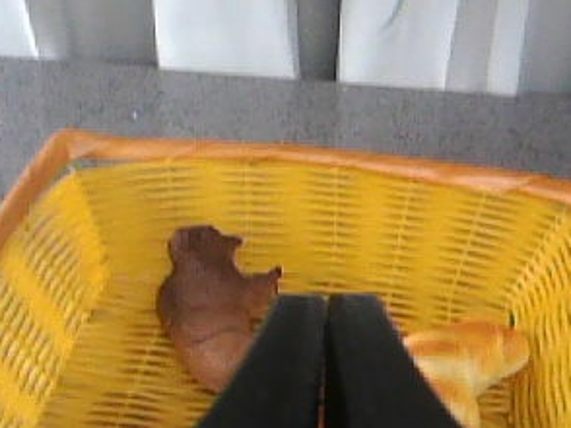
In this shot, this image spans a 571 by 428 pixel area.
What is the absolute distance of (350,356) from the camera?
95mm

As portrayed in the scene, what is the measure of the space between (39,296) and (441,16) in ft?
1.061

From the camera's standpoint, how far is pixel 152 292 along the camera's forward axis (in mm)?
500

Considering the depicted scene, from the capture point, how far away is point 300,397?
3.49 inches

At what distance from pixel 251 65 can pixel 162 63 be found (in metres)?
0.067

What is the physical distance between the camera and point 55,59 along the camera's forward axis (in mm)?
699

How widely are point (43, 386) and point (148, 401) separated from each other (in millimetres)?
48

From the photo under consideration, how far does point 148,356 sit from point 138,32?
12.07 inches

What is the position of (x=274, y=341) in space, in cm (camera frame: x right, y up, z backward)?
(-0.1, -1.3, -10.0)

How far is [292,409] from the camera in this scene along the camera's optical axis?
0.285ft

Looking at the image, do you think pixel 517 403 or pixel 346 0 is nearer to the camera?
pixel 517 403

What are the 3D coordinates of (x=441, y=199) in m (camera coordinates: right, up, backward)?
(0.082, 0.008, -0.497)

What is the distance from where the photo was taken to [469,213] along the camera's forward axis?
498 millimetres

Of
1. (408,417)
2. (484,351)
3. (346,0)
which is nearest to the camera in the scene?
(408,417)

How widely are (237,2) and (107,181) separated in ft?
0.643

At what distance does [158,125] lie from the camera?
63.6 centimetres

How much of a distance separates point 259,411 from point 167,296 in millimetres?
391

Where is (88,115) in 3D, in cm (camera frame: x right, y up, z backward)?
(-13.2, 6.6, -64.3)

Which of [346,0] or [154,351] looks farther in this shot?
[346,0]

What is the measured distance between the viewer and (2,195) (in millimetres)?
584

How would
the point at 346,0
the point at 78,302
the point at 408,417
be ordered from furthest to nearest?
the point at 346,0
the point at 78,302
the point at 408,417

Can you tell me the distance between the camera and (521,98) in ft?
2.170

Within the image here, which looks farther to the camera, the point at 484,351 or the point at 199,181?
the point at 199,181
